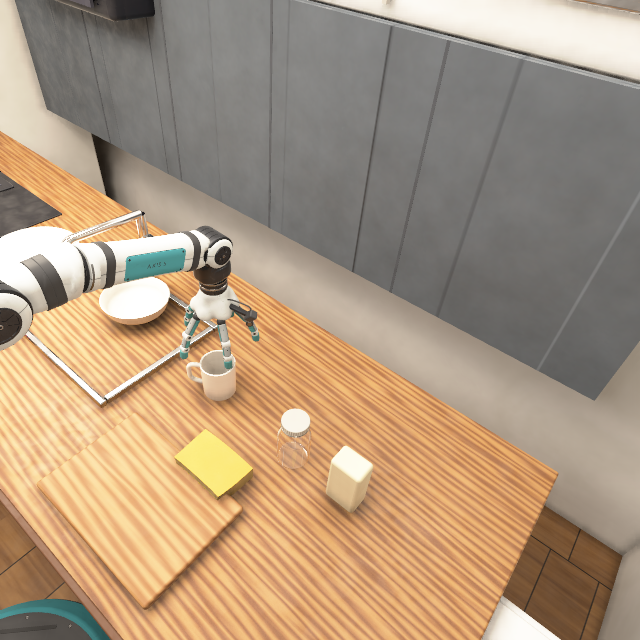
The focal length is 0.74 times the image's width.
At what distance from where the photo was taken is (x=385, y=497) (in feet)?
3.25

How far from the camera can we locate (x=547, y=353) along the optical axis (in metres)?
1.23

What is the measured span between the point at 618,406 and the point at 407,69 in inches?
47.97

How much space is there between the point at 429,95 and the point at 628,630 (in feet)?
5.36

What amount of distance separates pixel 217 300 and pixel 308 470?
0.41 metres

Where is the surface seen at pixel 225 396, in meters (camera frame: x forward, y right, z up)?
(1.125, -0.221, -0.179)

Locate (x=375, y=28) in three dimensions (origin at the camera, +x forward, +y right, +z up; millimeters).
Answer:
(1087, 125, 657)

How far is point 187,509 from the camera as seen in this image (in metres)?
0.92

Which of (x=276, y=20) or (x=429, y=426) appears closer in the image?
(x=429, y=426)

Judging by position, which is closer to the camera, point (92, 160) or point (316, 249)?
point (316, 249)

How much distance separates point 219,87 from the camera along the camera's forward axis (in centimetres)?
148.5

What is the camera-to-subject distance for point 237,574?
860mm

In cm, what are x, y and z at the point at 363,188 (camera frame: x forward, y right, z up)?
(133.1, 12.0, 36.3)

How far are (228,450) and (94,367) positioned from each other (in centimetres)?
43.0

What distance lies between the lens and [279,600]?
2.739 ft

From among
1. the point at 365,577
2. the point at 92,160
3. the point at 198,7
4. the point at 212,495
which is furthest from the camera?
the point at 92,160

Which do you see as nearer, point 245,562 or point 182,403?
point 245,562

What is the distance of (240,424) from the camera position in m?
1.09

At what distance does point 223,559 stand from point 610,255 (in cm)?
98.1

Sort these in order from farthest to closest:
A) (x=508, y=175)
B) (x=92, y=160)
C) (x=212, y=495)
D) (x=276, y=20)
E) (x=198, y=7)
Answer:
1. (x=92, y=160)
2. (x=198, y=7)
3. (x=276, y=20)
4. (x=508, y=175)
5. (x=212, y=495)

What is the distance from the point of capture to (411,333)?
195.6cm

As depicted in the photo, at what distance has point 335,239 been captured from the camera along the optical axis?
4.911 feet

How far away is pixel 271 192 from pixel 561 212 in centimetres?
88.5
